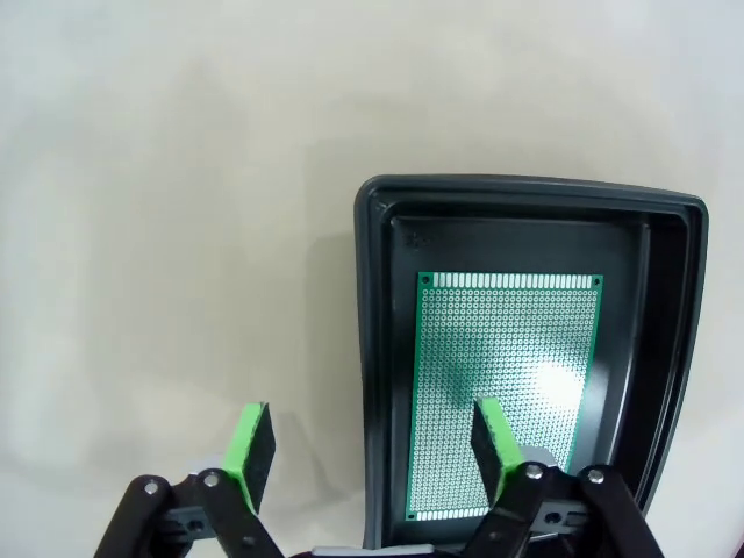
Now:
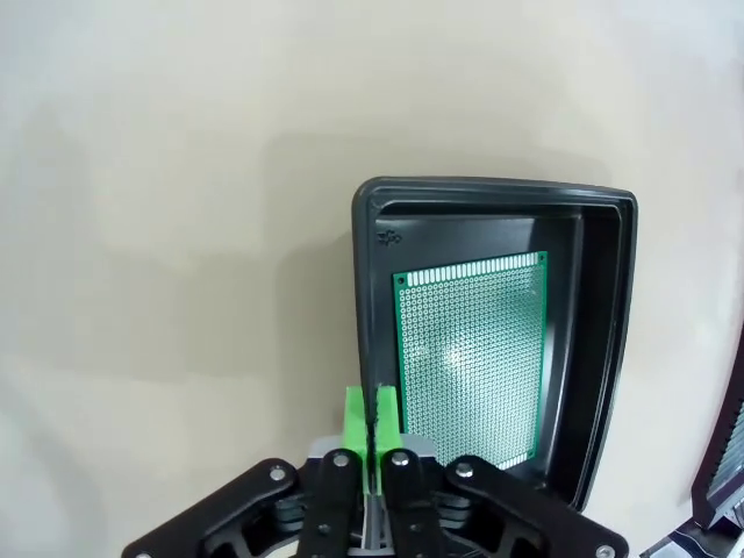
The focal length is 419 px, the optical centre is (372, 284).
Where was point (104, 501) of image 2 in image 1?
[81, 446]
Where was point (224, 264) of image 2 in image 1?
[212, 229]
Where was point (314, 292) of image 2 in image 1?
[296, 269]
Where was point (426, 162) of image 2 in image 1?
[430, 143]
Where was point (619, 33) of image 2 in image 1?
[673, 26]
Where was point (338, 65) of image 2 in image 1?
[343, 41]
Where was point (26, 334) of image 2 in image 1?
[38, 272]
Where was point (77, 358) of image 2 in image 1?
[76, 301]
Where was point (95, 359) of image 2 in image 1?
[90, 305]
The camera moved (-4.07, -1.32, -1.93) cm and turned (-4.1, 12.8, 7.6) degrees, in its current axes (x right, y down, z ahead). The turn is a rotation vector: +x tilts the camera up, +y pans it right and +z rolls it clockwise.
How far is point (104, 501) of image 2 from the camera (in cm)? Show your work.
In image 1: (81, 446)
Lens distortion: too large to triangulate
Depth by eye: about 16.1 cm
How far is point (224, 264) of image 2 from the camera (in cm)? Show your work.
In image 1: (212, 229)
Lens distortion: too large to triangulate
Depth by eye: about 15.3 cm
